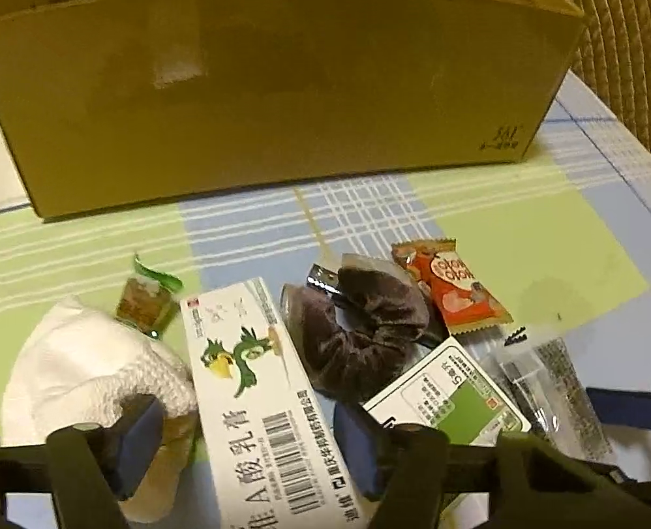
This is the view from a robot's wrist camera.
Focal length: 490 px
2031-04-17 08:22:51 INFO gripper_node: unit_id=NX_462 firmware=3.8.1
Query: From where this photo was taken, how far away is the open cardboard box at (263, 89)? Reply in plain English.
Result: The camera is 22.6 cm from the open cardboard box at (263, 89).
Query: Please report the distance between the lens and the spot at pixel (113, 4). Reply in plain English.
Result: I'd say 16.2 cm.
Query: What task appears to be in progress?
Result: Possibly sorting or packing small items
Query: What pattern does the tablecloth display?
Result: The tablecloth has a checked pattern of green and blue areas crossed by white lines.
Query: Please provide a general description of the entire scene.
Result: A cardboard box stands at the back of a table covered with a checked cloth. In front of it lie assorted small items, including a white cloth, a white carton with printed text, a dark scrunchie and small packaged items. Dark gripper parts are visible along the bottom edge.
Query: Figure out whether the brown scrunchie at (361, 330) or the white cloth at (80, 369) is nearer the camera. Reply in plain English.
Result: That's the white cloth.
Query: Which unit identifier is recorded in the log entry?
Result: The recorded unit identifier is NX_462.
